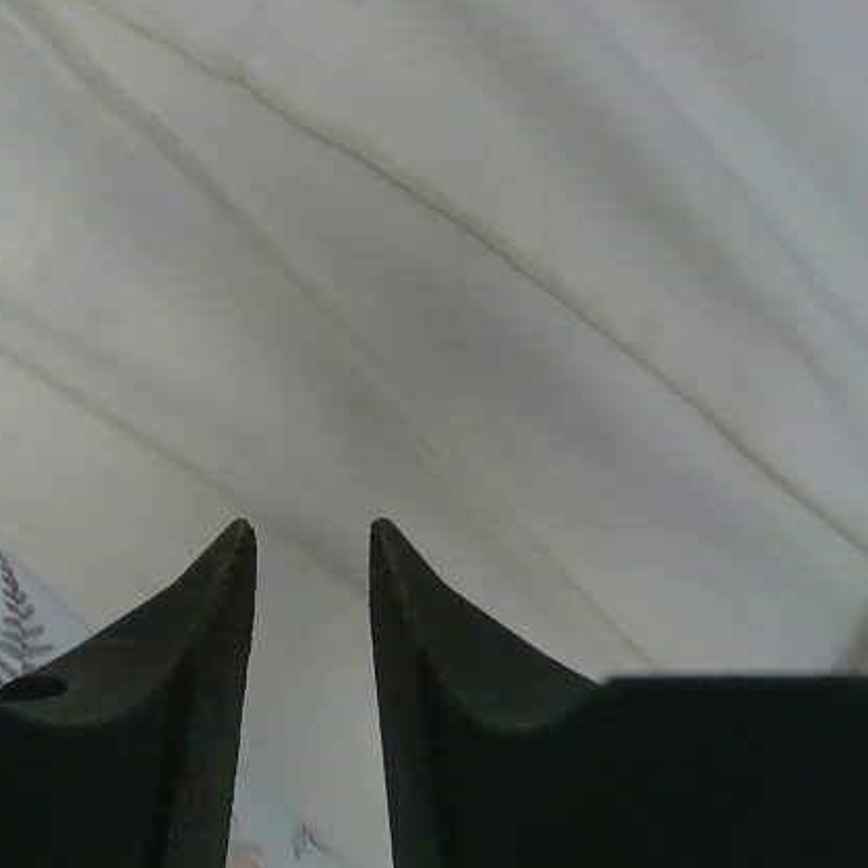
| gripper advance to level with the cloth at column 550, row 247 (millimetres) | 79 |
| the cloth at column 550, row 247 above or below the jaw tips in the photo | above |
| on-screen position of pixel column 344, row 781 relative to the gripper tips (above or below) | below |
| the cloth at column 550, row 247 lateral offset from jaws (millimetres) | right 57 |
